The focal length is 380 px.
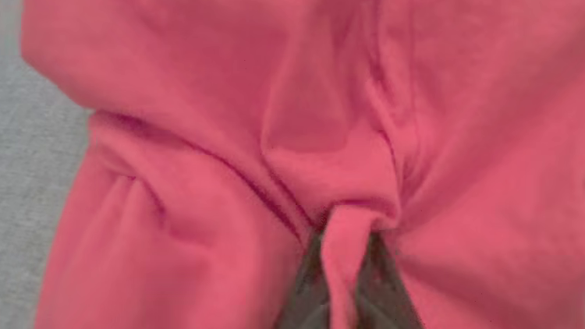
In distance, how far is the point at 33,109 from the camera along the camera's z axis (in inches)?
5.53

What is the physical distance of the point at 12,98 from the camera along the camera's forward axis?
14.7 cm

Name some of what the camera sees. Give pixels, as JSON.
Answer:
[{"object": "pink garment", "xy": [346, 84]}]

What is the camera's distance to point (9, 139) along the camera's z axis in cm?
13.5

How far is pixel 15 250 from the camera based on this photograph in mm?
113

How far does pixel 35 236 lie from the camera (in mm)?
114

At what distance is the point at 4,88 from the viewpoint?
0.496ft
